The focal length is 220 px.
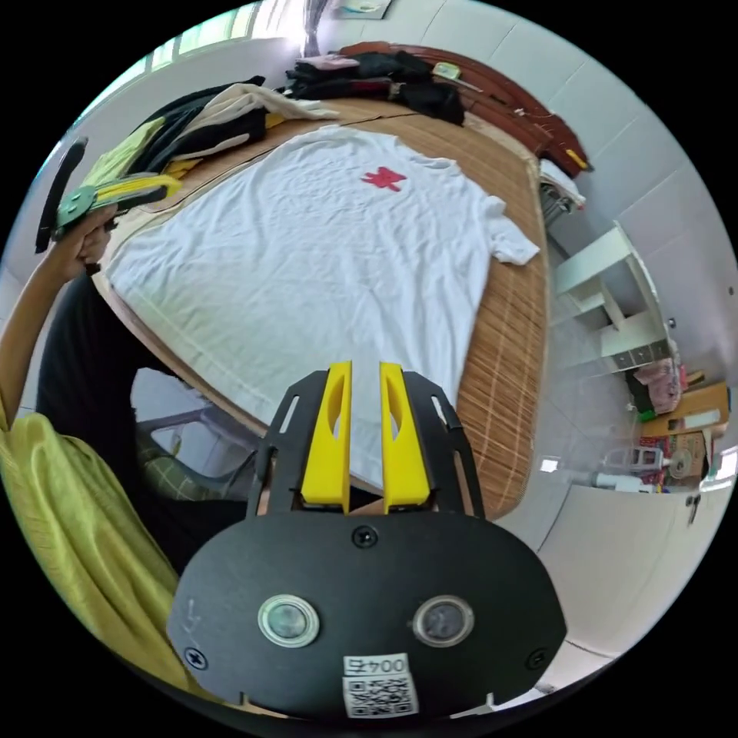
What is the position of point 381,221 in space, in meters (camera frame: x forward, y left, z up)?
(0.305, -0.019, 0.258)

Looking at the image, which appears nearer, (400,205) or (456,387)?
(456,387)

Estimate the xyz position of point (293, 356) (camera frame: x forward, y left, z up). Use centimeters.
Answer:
(21.2, 7.8, 2.1)

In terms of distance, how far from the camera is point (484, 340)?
29.8cm

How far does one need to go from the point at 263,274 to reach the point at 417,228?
0.867 ft

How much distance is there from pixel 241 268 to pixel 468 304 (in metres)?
0.319

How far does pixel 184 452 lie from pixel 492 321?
1062 millimetres

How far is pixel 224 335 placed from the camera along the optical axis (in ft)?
0.656

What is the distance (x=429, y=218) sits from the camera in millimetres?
334

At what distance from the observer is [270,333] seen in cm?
21.2

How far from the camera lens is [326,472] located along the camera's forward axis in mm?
65

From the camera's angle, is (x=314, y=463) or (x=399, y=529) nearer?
(x=399, y=529)

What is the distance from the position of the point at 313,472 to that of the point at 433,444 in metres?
0.043

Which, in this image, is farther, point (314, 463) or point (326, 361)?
point (326, 361)

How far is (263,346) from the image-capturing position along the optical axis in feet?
0.678

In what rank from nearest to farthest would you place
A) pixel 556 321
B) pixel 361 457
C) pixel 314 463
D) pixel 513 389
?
pixel 314 463 → pixel 361 457 → pixel 513 389 → pixel 556 321

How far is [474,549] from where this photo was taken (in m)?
0.041

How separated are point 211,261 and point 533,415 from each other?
1.725 ft

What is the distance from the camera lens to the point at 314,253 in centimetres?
26.0

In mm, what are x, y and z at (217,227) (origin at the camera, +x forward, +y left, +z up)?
(238, 237, 231)

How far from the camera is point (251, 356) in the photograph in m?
0.201

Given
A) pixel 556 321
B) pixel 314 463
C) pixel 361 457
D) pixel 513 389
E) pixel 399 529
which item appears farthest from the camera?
pixel 556 321

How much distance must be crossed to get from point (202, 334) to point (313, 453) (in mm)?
220
